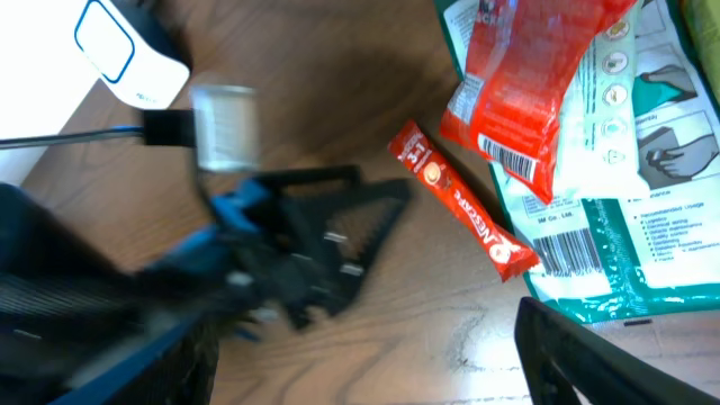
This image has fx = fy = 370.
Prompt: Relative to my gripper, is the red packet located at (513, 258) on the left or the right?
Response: right

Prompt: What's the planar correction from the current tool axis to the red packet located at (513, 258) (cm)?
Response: 11.5 centimeters right / 7.9 centimeters down

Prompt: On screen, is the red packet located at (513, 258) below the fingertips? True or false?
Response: false

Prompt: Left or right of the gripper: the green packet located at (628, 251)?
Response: right

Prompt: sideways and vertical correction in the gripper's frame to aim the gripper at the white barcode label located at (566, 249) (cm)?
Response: 14.7 centimeters right / 6.6 centimeters down

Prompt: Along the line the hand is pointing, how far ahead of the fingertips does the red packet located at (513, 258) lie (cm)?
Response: 15.7 centimeters

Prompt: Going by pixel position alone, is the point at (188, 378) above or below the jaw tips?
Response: below

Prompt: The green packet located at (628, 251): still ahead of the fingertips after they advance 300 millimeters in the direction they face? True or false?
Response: false

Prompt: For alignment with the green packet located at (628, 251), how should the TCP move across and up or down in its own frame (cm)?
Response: 17.6 centimeters right / 5.7 centimeters down

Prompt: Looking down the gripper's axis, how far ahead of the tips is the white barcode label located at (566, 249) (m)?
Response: 0.147 meters

